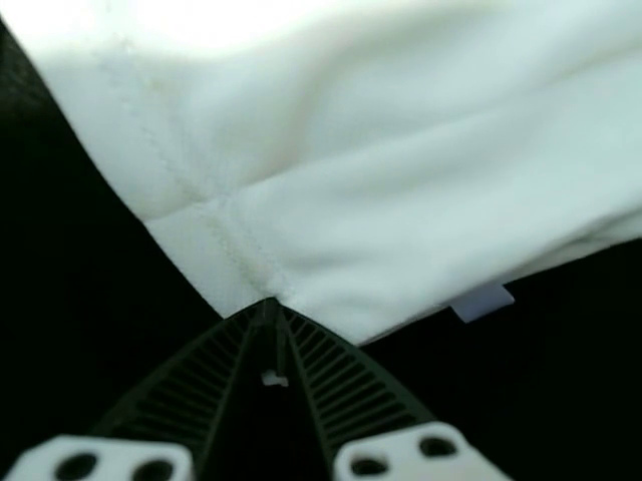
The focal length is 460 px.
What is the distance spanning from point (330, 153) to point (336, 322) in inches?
2.13

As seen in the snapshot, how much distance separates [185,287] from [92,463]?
0.06 metres

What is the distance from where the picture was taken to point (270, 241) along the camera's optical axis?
0.465 feet

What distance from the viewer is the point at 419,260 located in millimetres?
145

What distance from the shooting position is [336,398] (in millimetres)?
101

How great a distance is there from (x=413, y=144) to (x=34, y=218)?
0.355 ft

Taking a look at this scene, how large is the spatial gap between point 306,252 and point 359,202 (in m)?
0.02

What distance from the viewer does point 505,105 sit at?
0.14m

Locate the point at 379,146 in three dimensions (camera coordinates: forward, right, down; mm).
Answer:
(138, 21, -26)

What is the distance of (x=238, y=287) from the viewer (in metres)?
0.14

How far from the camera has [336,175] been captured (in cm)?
13.9

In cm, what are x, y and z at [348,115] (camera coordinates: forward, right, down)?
(13.5, 1.1, -3.5)

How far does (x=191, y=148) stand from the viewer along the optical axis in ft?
0.43

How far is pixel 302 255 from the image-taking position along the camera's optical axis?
0.472 ft

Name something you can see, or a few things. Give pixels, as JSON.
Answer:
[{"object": "small tag", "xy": [482, 302]}]
